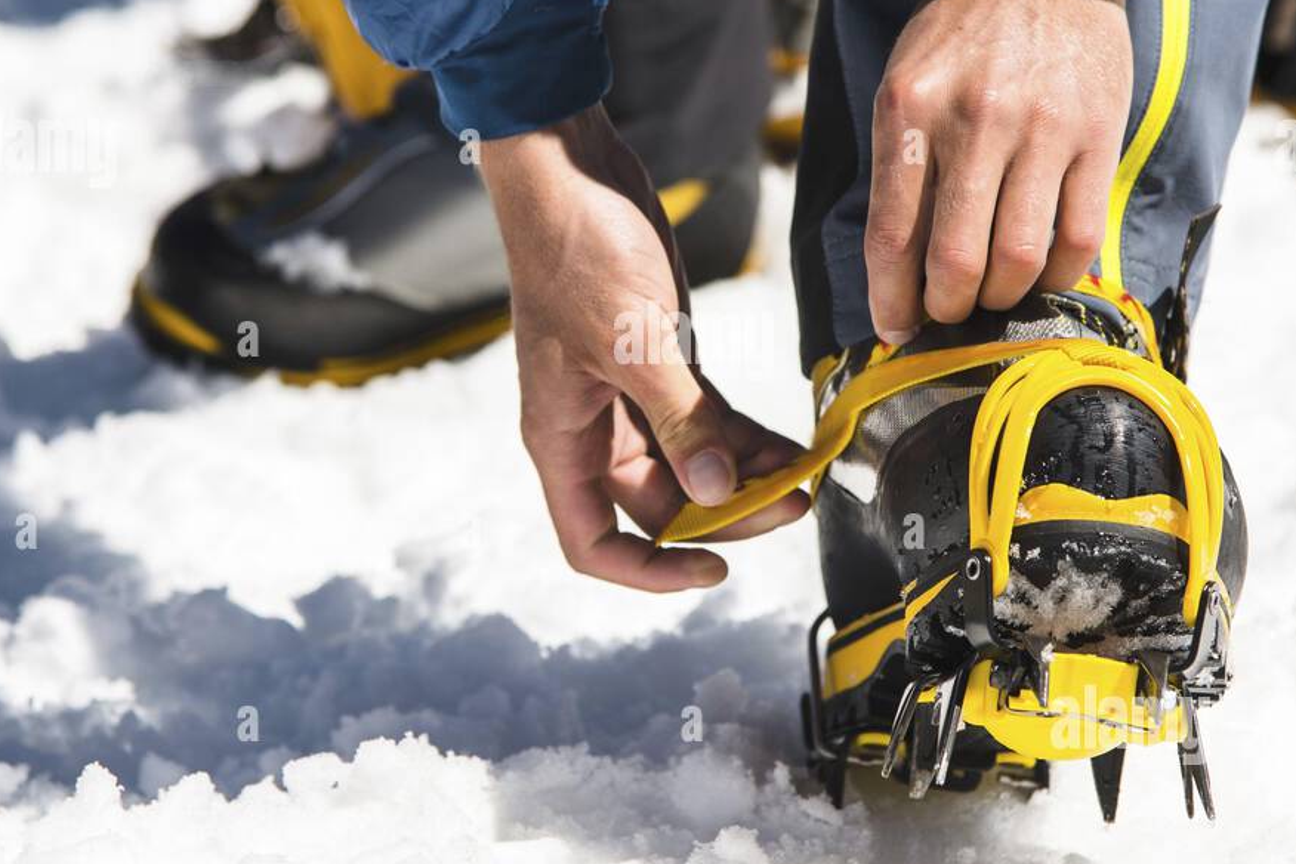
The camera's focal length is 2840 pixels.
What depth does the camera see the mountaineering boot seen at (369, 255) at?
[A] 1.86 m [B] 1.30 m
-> B
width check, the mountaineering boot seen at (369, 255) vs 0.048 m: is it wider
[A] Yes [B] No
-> A
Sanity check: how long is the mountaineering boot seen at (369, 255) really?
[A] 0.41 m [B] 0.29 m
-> B
